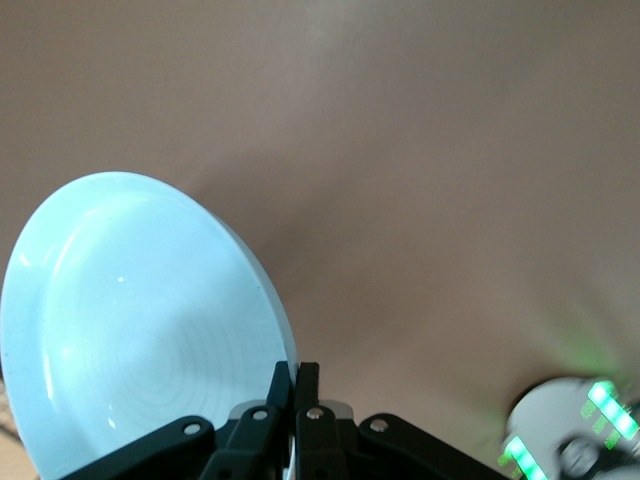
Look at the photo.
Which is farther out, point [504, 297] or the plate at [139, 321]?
Point [504, 297] is further.

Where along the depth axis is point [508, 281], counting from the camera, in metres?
Its depth is about 0.533 m.

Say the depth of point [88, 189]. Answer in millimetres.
About 175 mm from the camera.

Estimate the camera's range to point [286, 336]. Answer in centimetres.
About 16.2 cm.

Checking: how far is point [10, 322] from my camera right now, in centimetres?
Roughly 19.4 cm from the viewpoint.

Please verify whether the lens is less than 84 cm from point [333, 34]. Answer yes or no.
Yes.

